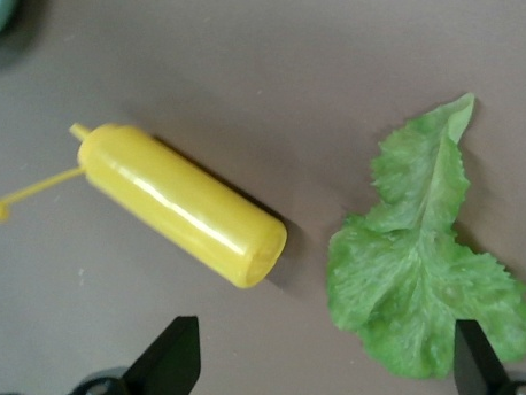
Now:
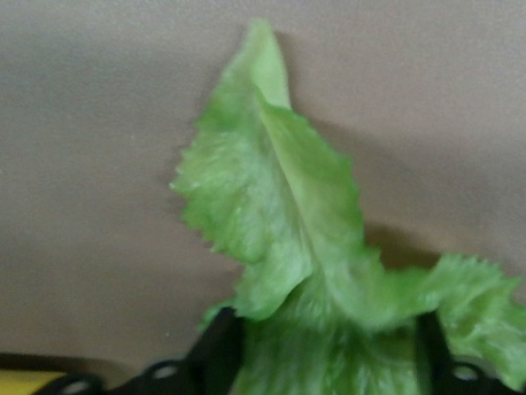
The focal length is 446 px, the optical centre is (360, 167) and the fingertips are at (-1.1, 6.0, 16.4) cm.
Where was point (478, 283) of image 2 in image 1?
[498, 281]
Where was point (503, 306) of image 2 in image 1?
[514, 300]
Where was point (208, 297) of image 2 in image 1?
[348, 207]
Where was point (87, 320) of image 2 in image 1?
[300, 199]
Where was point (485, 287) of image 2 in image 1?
[501, 287]
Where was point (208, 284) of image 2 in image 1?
[352, 199]
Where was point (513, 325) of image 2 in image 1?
[518, 314]
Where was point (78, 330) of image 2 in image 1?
[295, 201]
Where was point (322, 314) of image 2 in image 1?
[408, 251]
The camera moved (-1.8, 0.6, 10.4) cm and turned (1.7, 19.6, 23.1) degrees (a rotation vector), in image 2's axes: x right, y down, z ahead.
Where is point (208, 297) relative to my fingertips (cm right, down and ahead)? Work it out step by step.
Match in image 1: (348, 207)
Lens distortion: small
With the camera's turn undone = (348, 207) rotated by (-1.7, -19.6, -23.1) degrees = (213, 257)
Parallax in y = 257 - 297 = -40 px
Pixels from centre = 257 - 167 = 90 px
Depth = (focal length × move down - pixels from centre × move ahead) / parallax = (446 × 0.6 - 90 × 10.4) / (-40) = (267.6 - 936) / (-40) = -668.4 / (-40) = 16.7 cm
Right of the camera = (x - centre x) × depth / focal length = (208 - 360) × 16.7 / 446 = -5.7 cm
Down from the camera = (y - centre y) × depth / focal length = (297 - 167) × 16.7 / 446 = 4.9 cm
From the fingertips = (right, down, depth) - fingertips = (-5.7, 4.9, 16.7) - (-1.1, 6.0, 16.4) = (-4.6, -1.1, 0.3) cm
Would closing now pinch that exact spot? maybe
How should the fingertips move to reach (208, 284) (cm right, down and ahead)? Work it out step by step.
Match in image 1: (352, 199)
Lens distortion: small
With the camera's turn undone = (352, 199) rotated by (-1.7, -19.6, -23.1) degrees = (214, 247)
Parallax in y = 247 - 284 = -37 px
Pixels from centre = 247 - 167 = 80 px
Depth = (focal length × move down - pixels from centre × move ahead) / parallax = (446 × 0.6 - 80 × 10.4) / (-37) = (267.6 - 832) / (-37) = -564.4 / (-37) = 15.3 cm
Right of the camera = (x - centre x) × depth / focal length = (208 - 360) × 15.3 / 446 = -5.2 cm
Down from the camera = (y - centre y) × depth / focal length = (284 - 167) × 15.3 / 446 = 4.0 cm
From the fingertips = (right, down, depth) - fingertips = (-5.2, 4.0, 15.3) - (-1.1, 6.0, 16.4) = (-4.1, -2.0, -1.1) cm
Would closing now pinch that exact spot? no
